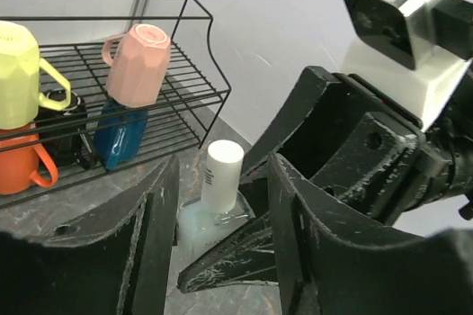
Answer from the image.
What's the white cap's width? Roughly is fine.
15 mm.
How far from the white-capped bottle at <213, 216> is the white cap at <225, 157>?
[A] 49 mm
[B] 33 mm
[B] 33 mm
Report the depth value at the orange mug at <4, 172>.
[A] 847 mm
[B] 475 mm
[B] 475 mm
